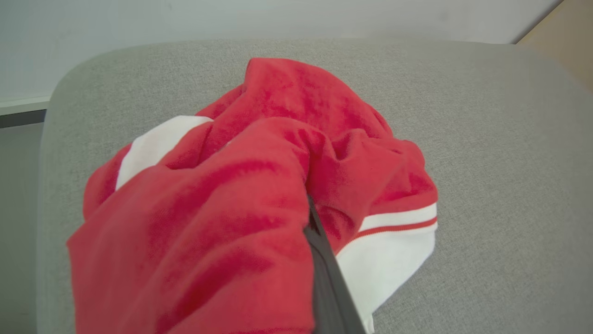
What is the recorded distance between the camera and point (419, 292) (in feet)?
0.504

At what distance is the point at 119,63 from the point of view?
23.4 centimetres

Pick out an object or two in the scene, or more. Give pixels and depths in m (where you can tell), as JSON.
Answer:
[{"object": "clothing", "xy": [260, 152]}, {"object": "seat", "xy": [487, 116], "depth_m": 0.257}]

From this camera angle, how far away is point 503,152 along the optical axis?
233 mm

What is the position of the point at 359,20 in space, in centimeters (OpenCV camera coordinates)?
(13.8, -32.2, 52.2)

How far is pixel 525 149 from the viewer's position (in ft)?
0.799

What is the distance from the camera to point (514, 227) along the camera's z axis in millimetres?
192

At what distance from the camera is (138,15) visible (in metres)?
0.398

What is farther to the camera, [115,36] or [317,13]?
[317,13]

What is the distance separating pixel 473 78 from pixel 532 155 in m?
0.118

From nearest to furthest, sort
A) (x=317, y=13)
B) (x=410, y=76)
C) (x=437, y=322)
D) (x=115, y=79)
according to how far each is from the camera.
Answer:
1. (x=437, y=322)
2. (x=115, y=79)
3. (x=410, y=76)
4. (x=317, y=13)

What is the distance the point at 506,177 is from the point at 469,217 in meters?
0.073

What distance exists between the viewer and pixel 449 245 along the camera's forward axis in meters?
0.173

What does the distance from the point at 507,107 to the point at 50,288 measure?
18.85 inches

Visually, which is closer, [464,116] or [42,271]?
[42,271]

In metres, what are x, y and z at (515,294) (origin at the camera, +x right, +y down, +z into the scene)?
(0.175, 0.101, 0.165)

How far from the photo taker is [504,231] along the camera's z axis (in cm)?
18.8

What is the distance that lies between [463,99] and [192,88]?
296 millimetres
